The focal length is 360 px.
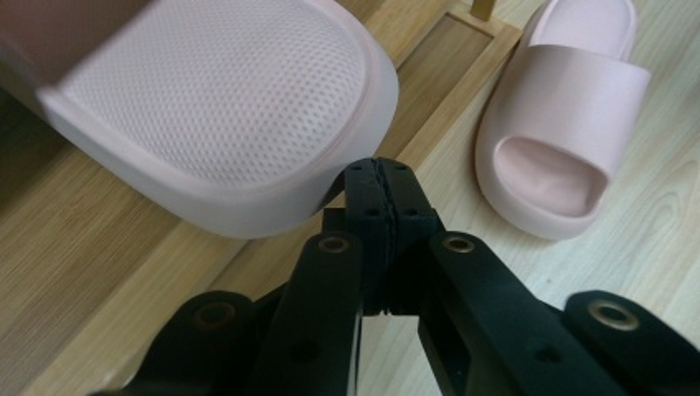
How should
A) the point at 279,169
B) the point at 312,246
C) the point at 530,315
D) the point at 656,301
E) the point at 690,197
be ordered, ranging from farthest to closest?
1. the point at 690,197
2. the point at 656,301
3. the point at 279,169
4. the point at 312,246
5. the point at 530,315

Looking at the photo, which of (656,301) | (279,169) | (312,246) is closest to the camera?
(312,246)

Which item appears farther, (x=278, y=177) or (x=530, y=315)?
(x=278, y=177)

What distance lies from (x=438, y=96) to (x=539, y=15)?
13.2cm

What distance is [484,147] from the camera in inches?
11.81

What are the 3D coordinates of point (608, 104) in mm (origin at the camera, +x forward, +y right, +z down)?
(255, 185, -67)

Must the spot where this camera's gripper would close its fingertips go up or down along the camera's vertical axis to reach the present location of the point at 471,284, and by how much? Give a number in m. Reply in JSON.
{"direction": "down", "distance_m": 0.021}

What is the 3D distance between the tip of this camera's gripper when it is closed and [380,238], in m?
0.025

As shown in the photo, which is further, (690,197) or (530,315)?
(690,197)

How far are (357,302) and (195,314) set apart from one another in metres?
0.028

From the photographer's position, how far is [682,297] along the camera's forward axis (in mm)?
275

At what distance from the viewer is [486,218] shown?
1.005 ft

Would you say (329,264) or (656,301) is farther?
(656,301)

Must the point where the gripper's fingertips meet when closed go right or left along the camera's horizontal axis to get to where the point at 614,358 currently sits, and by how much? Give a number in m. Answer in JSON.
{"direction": "right", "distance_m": 0.034}

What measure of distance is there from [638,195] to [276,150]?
0.325 m

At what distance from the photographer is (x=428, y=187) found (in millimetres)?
319

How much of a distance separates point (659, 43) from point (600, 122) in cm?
17.6

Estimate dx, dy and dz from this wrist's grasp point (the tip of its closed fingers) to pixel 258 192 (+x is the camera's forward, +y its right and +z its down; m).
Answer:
(0.015, -0.036, 0.003)

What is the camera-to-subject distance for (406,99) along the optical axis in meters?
0.344

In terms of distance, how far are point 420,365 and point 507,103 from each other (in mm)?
223

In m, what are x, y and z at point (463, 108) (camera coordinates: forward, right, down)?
(0.336, 0.106, -0.085)

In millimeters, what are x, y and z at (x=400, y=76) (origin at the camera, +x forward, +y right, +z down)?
(353, 49, -120)

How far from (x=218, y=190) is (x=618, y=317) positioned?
0.117 m

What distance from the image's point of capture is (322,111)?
0.121m

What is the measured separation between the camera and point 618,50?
313 mm

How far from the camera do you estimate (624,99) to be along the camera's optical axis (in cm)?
25.4

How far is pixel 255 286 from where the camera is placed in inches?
11.84
